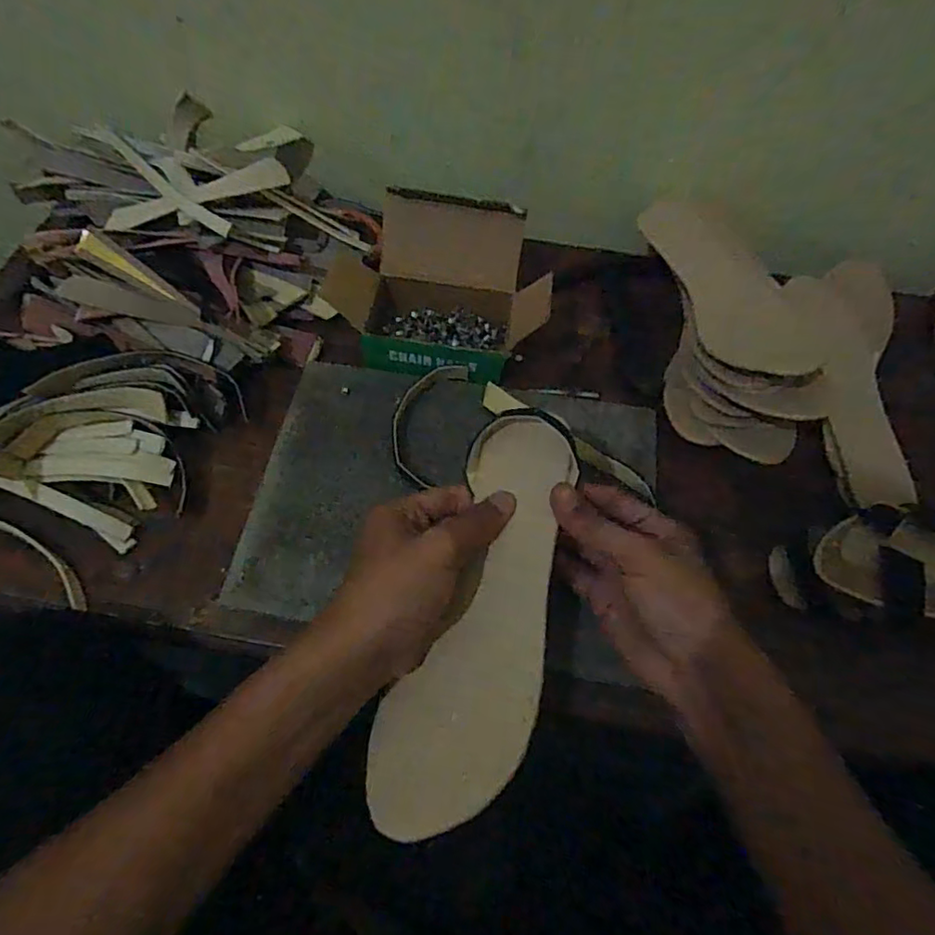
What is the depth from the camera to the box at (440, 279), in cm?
49.9
